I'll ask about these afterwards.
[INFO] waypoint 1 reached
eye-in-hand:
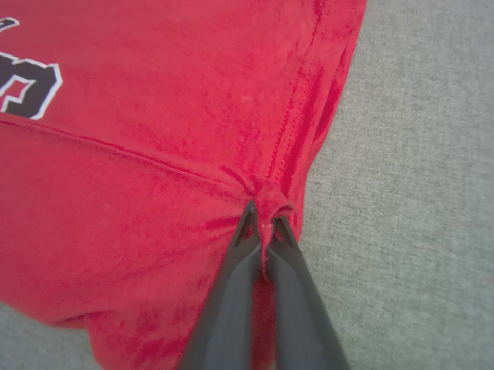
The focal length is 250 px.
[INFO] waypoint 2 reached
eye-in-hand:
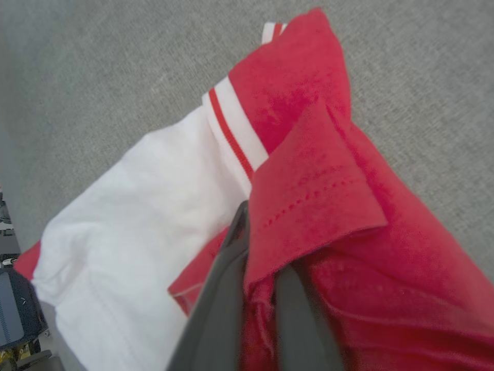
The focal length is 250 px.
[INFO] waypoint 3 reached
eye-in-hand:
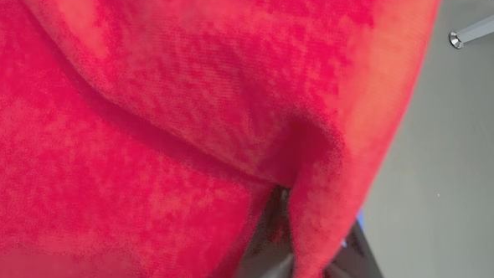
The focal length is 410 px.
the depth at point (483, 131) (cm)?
88.6 cm
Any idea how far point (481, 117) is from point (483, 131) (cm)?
3.1 cm
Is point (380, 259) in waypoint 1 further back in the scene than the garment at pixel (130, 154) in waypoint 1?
no
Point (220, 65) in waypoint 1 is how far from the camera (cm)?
13.1 cm
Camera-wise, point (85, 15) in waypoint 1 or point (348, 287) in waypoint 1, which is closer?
point (348, 287) in waypoint 1
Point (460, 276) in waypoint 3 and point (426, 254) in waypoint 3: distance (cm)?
9.6 cm
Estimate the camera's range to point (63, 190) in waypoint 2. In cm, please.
15.4 cm
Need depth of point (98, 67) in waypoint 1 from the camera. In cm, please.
13.9 cm
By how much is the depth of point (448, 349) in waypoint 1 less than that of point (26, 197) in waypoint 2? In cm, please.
8.6 cm
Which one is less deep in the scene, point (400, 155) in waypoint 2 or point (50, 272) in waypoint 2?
point (400, 155) in waypoint 2
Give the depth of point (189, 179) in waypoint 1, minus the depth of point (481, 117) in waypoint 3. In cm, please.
-78.0 cm
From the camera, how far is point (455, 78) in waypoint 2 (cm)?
9.6 cm
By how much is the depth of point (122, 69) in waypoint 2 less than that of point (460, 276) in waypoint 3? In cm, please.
62.5 cm
